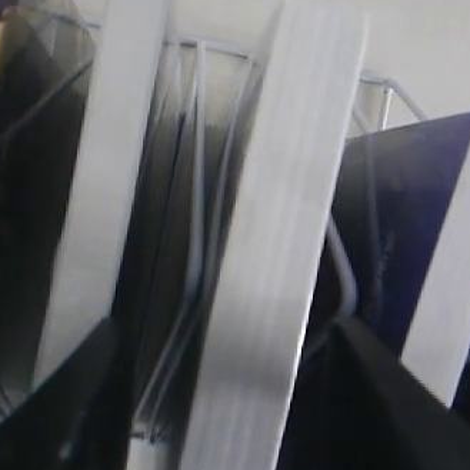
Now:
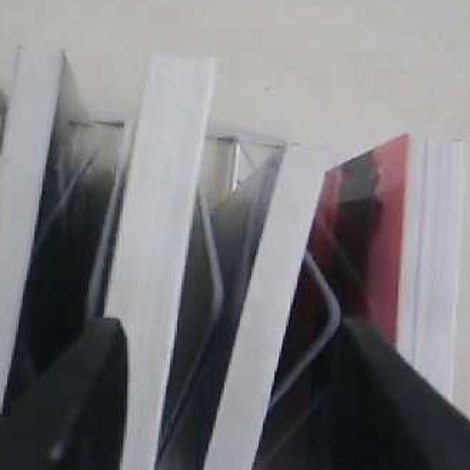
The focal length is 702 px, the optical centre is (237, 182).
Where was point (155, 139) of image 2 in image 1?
[299, 88]
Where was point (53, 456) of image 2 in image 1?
on the gripper
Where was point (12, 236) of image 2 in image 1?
[101, 215]
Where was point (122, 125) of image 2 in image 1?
[194, 47]
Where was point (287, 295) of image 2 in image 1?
[468, 315]
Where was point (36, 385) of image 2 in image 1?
on the gripper
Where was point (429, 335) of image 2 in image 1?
out of view
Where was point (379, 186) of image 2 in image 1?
out of view
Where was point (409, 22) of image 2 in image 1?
out of view
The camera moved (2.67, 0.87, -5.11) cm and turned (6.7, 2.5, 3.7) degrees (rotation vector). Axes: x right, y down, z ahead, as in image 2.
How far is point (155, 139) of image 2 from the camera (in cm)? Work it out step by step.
Same point in image 1: (299, 88)
Lens distortion: small
With the camera's turn undone = (299, 88) rotated by (-6.7, -2.5, -3.7) degrees = (264, 168)
Disparity in x = 264 - 155 = 109 px
Pixels from centre = 264 - 237 = 27 px
Depth = (focal length * move right - pixels from centre * move ahead) / disparity = (702 * 2.67 - 27 * (-5.11)) / 109 = (1874.34 - (-137.97)) / 109 = 2012.31 / 109 = 18.5 cm
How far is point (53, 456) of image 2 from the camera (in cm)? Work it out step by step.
Same point in image 1: it moves with the camera, so can't triangulate
Estimated depth ≈ 7.5 cm
